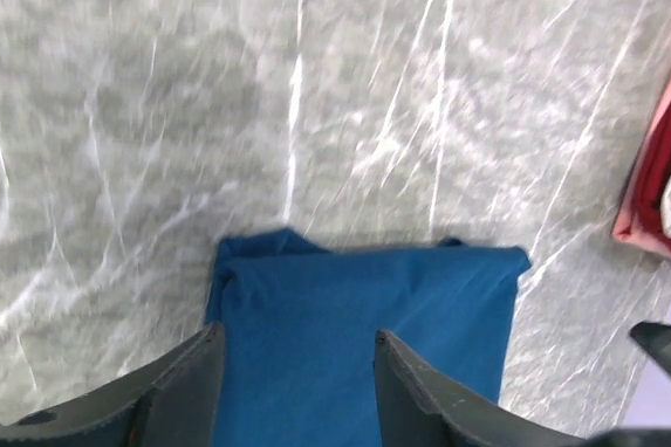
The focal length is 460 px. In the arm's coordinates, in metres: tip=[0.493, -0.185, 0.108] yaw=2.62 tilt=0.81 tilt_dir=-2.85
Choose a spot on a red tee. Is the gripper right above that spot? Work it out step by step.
Red tee: pixel (652, 176)
Going straight down, the gripper lands at: (208, 278)
Gap right in the image ≈ 0.419 m
Gap up in the image ≈ 0.028 m
Image right, in the arm's axes = (cos(yaw), sin(yaw)) = (cos(2.62), sin(2.62)) = (-0.867, 0.498)
Image up, in the arm's axes = (-sin(yaw), cos(yaw)) = (-0.498, -0.867)
Move = gap right × image right + gap up × image up = 0.419 × (-0.867, 0.498) + 0.028 × (-0.498, -0.867) = (-0.377, 0.184) m
New position = tip + move = (0.493, -0.185) + (-0.377, 0.184) = (0.116, -0.001) m
Distance to move = √((-0.377)² + 0.184²) = 0.420 m
Lined up (within 0.02 m)? 0.420 ≥ 0.02, so no
